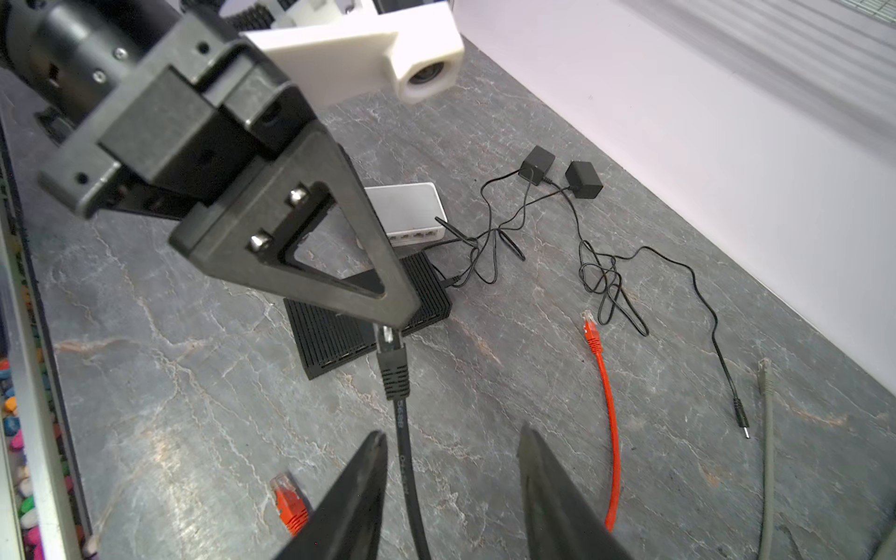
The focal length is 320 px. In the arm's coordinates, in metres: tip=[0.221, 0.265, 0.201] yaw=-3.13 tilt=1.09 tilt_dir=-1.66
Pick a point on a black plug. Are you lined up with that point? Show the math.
Black plug: pixel (394, 369)
Where the gripper would land, going straight down: (405, 484)
Offset right in the picture ≈ -0.018 m
Offset up in the picture ≈ 0.035 m
Picture right, in the arm's axes = (cos(yaw), sin(yaw)) = (cos(-3.13), sin(-3.13)) = (-1.000, -0.012)
Picture up, in the arm's axes = (-sin(yaw), cos(yaw)) = (0.012, -1.000)
Move = offset right × picture right + offset up × picture up = -0.018 × (-1.000, -0.012) + 0.035 × (0.012, -1.000) = (0.018, -0.035) m
Target = tip + move = (0.221, 0.265) + (0.018, -0.035) = (0.239, 0.230) m
Length of the move = √(0.018² + (-0.035)²) = 0.039 m
Lined up (within 0.02 m)? 0.039 ≥ 0.02, so no
